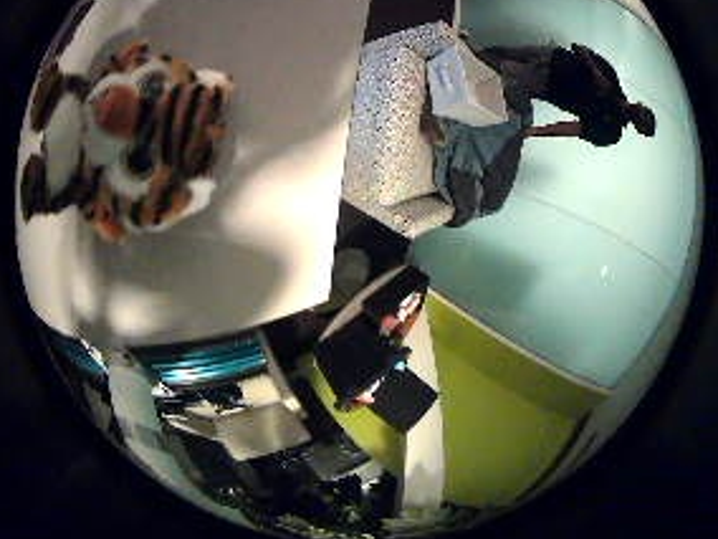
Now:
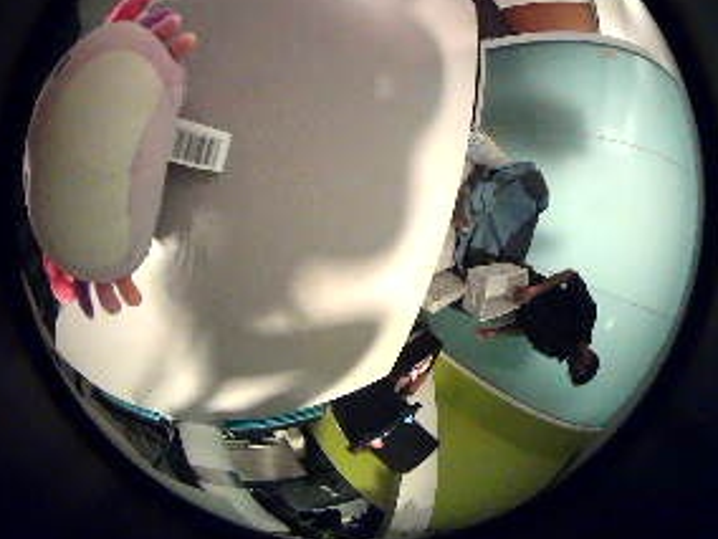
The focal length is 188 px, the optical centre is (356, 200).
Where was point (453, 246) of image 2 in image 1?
[429, 165]
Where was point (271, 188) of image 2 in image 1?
out of view
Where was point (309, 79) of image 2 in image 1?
out of view
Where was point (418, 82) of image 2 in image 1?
out of view
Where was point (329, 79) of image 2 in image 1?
out of view
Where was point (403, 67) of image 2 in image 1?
out of view
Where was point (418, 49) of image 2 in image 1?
out of view
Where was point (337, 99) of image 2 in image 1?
out of view
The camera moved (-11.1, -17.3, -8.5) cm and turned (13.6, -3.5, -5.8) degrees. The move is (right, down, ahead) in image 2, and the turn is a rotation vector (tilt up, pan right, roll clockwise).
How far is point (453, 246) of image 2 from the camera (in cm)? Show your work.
In image 1: (429, 165)
Lens distortion: too large to triangulate
Depth ~ 96.8 cm
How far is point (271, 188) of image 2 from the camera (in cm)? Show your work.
In image 1: out of view, so can't triangulate
Depth ~ 12.9 cm
